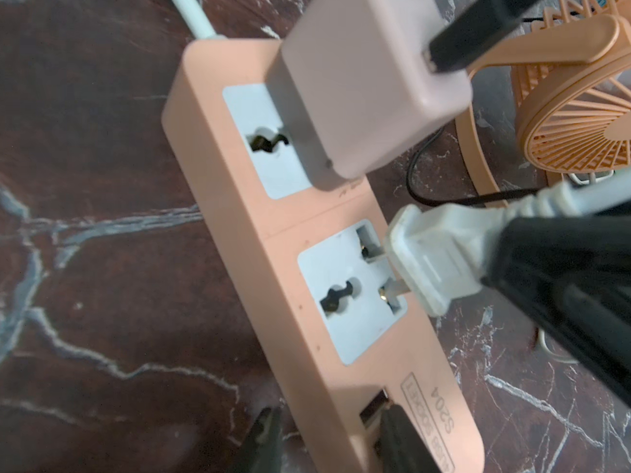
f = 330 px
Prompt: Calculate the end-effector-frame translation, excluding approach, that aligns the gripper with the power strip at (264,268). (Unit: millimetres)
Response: left: 18, up: 39

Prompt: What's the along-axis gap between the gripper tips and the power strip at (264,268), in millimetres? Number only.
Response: 16

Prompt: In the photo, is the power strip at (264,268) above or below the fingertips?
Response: above

